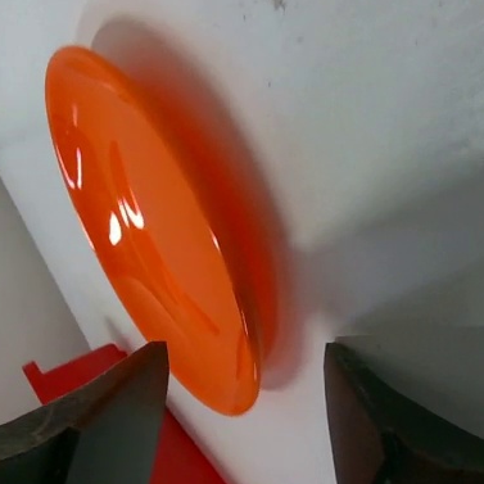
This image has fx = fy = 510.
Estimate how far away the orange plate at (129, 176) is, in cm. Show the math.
True size ≈ 14.2 cm
Opposite edges: (71, 46), (239, 414)
Apparent size = √((239 - 71)² + (414 - 46)²) = 405 px
Distance from the camera = focal length · true size / apparent size = 510 · 14.2 / 405 = 17.9 cm
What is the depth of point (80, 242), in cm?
39.0
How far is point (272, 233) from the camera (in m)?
0.14
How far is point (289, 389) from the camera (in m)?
0.19
